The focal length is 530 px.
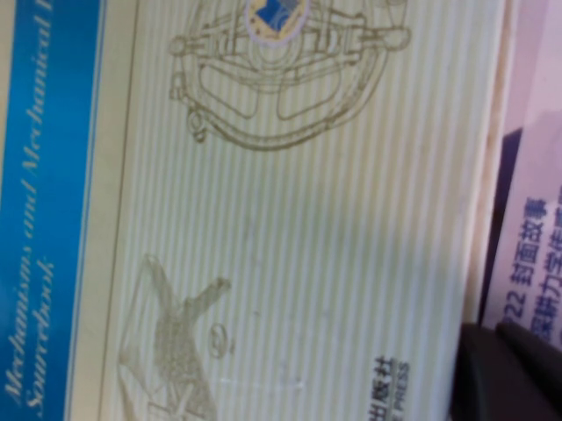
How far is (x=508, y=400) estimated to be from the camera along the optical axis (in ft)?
0.276

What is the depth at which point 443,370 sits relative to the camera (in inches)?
5.11

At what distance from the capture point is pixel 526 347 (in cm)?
10.2

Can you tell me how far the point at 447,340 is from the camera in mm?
127

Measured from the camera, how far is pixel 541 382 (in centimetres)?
9.1

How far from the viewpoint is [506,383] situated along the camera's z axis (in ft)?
0.293

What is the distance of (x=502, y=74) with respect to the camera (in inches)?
4.80
